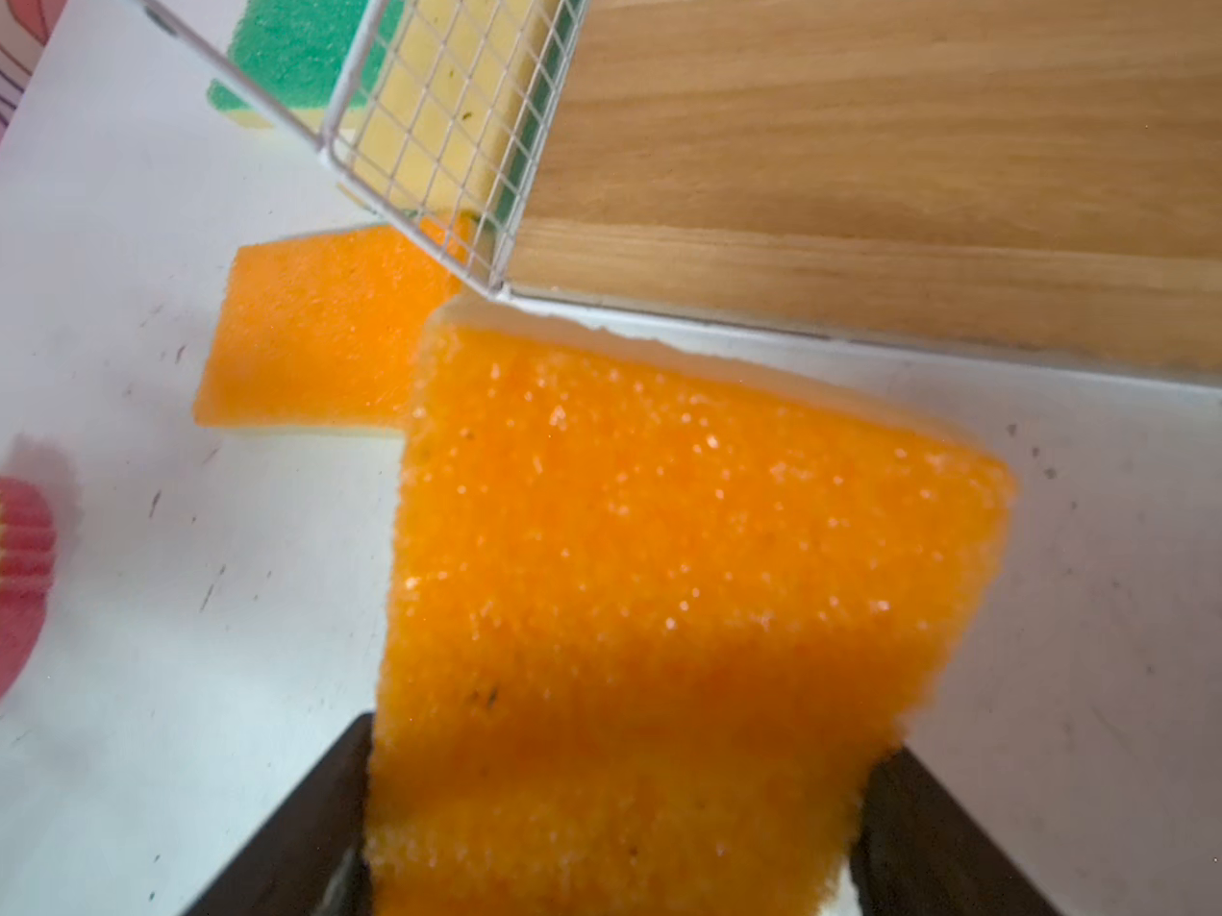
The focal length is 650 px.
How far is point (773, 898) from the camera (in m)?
0.079
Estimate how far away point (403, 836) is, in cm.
7.9
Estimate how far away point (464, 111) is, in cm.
22.6
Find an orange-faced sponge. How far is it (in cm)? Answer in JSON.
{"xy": [700, 549], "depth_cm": 7.0}
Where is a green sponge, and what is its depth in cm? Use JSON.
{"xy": [296, 32], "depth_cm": 29.0}
